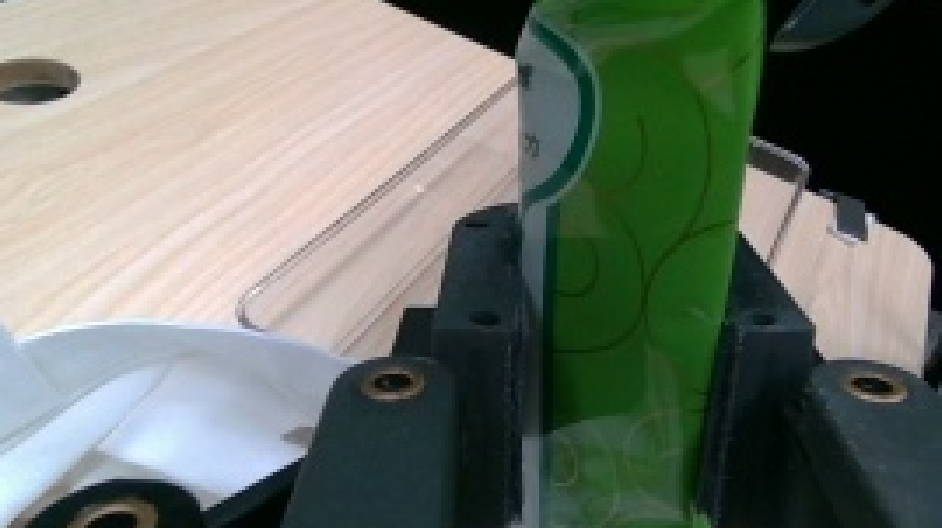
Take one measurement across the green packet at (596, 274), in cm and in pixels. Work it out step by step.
Real size ≈ 2.2 cm
Endpoints: (523, 274), (730, 274)
Size in the image = 730 − 523 = 207 px
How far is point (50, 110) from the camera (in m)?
0.414
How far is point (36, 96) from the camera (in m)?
0.429
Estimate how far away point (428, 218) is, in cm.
42.1
